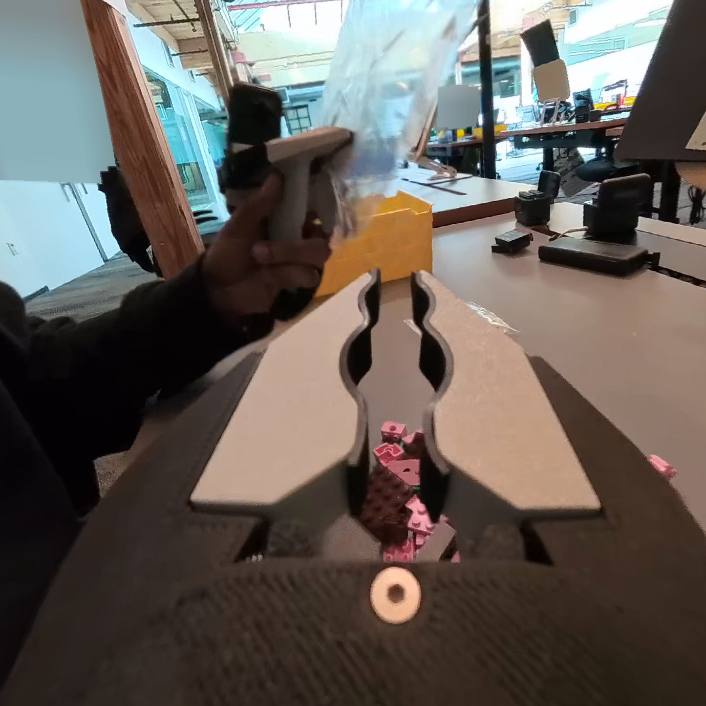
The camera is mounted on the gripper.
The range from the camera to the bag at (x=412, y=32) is 17 cm.
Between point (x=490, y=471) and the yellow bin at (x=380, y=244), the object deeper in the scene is the yellow bin at (x=380, y=244).
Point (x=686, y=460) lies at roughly 23 cm from the camera.
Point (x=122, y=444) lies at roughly 43 cm from the camera.
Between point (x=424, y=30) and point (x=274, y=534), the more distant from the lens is point (x=424, y=30).
